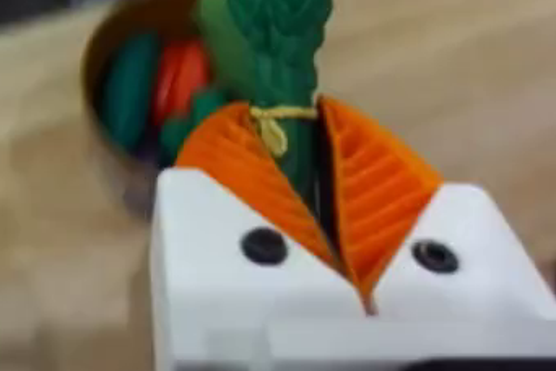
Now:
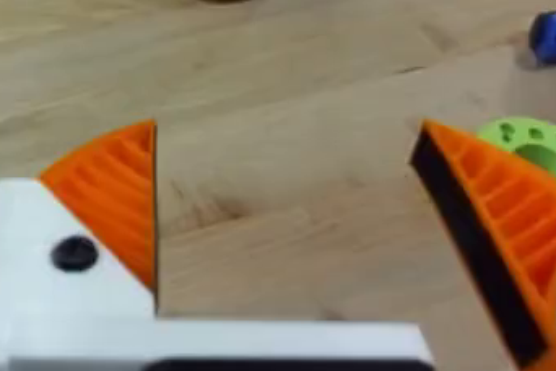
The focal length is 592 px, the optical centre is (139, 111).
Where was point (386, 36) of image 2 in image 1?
out of view
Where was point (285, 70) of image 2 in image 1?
out of view
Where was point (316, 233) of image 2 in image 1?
out of view
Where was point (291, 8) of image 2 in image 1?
out of view
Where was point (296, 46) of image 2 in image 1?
out of view
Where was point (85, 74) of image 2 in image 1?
out of view
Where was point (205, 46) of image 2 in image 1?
out of view
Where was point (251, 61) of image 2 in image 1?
out of view
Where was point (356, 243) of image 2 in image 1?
out of view
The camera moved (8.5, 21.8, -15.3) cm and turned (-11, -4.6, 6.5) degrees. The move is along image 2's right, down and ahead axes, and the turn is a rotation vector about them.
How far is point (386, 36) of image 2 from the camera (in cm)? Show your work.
Same point in image 1: out of view, so can't triangulate
Depth by eye ≈ 50.5 cm
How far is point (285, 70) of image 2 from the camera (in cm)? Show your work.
Same point in image 1: out of view, so can't triangulate
Depth by eye ≈ 50.3 cm
